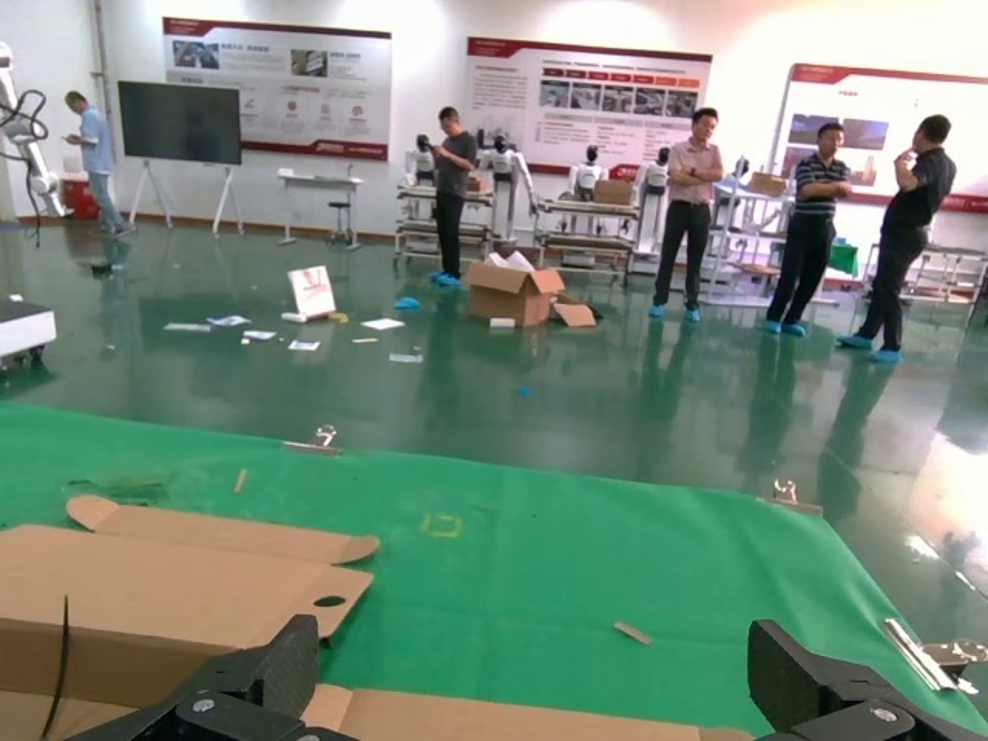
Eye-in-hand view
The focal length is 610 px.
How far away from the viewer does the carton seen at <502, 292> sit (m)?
4.25 m
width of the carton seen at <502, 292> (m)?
0.34 m
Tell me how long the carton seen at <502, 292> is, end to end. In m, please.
0.57 m
